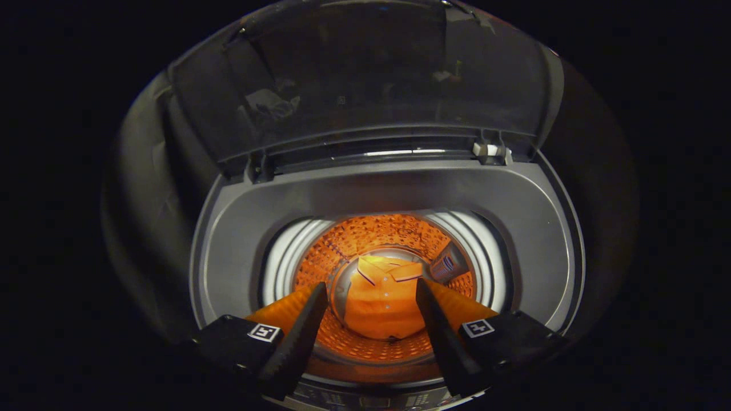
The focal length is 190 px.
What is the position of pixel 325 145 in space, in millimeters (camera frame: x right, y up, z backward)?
(-40, 69, -153)

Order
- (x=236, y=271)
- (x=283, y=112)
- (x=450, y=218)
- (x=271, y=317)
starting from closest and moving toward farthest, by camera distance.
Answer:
(x=271, y=317)
(x=283, y=112)
(x=236, y=271)
(x=450, y=218)

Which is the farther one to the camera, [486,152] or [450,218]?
[450,218]

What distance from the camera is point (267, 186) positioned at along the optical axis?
15.5 centimetres

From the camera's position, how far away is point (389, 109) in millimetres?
126

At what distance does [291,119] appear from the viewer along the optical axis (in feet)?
0.419

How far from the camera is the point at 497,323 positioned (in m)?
0.061

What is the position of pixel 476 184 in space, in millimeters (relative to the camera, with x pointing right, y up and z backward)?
(96, 30, -150)

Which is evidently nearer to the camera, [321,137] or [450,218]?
[321,137]

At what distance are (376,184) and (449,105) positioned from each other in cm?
10.0

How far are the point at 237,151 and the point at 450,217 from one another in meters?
0.242

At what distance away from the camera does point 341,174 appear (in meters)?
0.147

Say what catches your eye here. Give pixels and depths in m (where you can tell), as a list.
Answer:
- drum (372, 232)
- dark see-through lid (366, 85)
- washing machine (228, 251): 0.144 m
- pale clip (489, 151): 0.135 m
- orange shirt (381, 306)
- control panel (366, 400)

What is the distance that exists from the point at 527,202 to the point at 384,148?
14.9 centimetres

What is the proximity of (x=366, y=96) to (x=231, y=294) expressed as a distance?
239mm

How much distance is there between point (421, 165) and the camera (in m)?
0.143

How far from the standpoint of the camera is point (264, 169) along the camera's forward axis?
15.0 cm

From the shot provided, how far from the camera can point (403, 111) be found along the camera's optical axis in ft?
0.417
